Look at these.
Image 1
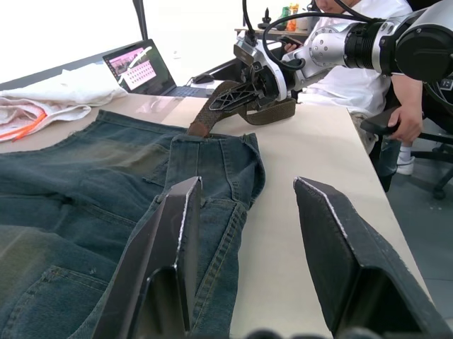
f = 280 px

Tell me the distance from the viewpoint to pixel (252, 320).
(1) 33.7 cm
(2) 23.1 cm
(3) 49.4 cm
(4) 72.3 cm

2

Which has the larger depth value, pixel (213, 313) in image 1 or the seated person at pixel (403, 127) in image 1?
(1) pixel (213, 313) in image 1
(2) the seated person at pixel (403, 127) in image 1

2

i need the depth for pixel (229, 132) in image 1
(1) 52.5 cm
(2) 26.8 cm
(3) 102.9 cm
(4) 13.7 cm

1

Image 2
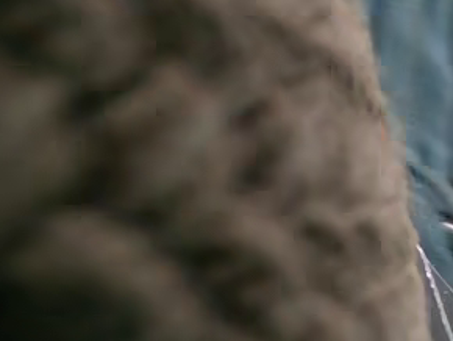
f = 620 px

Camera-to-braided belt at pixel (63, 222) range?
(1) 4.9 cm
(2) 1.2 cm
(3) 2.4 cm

1

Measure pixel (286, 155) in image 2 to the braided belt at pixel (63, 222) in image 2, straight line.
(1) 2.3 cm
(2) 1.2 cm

1

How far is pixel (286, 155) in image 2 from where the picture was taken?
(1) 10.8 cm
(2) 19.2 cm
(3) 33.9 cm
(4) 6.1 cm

4

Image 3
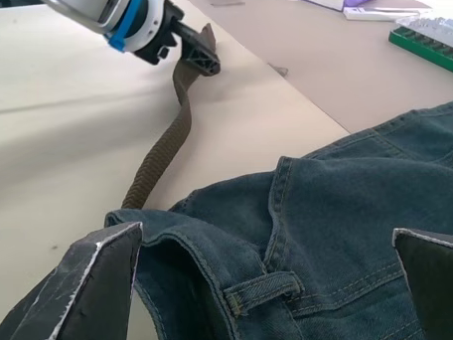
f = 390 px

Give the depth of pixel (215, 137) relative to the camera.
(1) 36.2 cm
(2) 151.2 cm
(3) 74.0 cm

1

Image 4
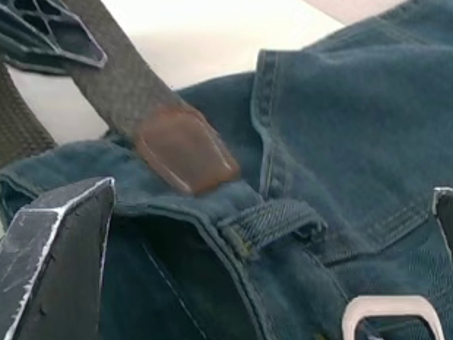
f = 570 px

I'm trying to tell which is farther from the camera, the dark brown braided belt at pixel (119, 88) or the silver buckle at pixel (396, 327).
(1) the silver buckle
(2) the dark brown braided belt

2

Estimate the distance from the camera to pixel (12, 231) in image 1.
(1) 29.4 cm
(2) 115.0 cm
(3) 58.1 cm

1

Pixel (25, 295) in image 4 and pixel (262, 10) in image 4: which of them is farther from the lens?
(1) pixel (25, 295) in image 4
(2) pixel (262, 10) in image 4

2

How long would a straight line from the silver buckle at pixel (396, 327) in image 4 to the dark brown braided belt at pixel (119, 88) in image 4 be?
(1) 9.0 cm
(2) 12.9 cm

2

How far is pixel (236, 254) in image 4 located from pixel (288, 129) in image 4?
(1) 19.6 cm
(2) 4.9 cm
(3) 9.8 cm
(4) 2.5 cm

3

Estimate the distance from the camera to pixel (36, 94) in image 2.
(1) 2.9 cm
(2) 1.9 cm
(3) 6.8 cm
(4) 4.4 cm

4

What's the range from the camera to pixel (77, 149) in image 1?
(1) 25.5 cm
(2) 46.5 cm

2

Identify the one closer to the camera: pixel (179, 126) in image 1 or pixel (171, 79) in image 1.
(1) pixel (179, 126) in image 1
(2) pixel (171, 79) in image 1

1

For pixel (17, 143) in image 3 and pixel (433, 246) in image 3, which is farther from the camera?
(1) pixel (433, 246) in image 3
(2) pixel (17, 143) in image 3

2

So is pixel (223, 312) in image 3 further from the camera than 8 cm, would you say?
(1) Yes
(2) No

1

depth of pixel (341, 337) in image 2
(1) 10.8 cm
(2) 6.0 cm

2

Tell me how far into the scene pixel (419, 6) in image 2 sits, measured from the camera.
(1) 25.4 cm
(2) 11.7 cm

1

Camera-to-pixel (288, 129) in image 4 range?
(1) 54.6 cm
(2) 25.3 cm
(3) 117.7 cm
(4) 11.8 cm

2

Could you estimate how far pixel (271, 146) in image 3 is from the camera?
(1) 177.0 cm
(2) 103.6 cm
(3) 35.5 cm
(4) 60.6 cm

3

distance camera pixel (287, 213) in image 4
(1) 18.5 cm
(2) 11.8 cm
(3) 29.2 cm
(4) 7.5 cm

1

